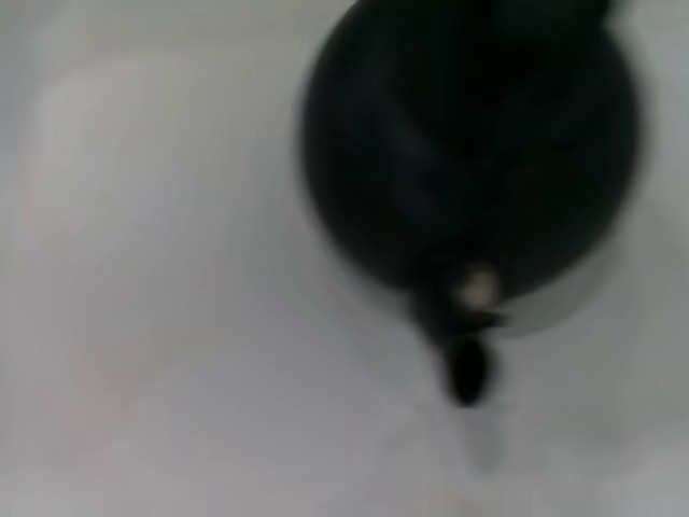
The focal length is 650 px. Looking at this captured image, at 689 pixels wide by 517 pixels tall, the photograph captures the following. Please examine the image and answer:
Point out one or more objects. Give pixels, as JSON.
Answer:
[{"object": "teapot", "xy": [474, 151]}]

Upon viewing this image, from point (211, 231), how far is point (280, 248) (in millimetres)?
29

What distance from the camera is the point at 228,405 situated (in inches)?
9.58

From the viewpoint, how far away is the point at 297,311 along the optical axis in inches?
10.16

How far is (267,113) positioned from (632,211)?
16.4 centimetres

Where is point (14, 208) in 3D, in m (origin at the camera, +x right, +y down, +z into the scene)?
(-0.134, -0.021, 0.261)

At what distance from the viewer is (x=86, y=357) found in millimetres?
245

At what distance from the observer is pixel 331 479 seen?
237mm

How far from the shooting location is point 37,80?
28.1 cm

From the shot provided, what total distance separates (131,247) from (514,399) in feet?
0.530

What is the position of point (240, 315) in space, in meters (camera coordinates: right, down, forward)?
(-0.044, 0.022, 0.255)

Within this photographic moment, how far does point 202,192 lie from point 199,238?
20 mm

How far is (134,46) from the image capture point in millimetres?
291

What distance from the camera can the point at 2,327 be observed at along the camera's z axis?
0.806ft

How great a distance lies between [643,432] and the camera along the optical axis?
0.829ft
